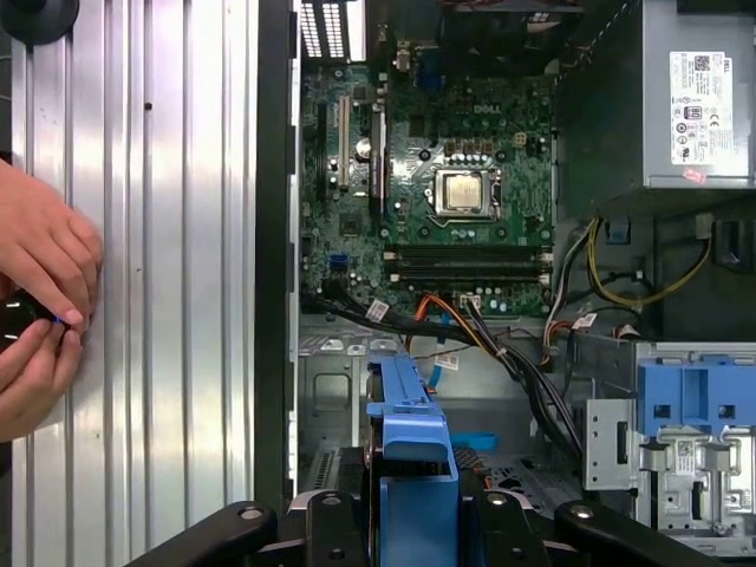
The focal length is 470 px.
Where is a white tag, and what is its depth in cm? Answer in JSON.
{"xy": [699, 73], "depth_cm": 31.7}
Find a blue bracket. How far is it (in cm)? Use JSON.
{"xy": [418, 504], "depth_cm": 12.7}
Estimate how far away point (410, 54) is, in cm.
43.5
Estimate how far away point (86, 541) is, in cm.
46.7
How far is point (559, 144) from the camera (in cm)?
46.6
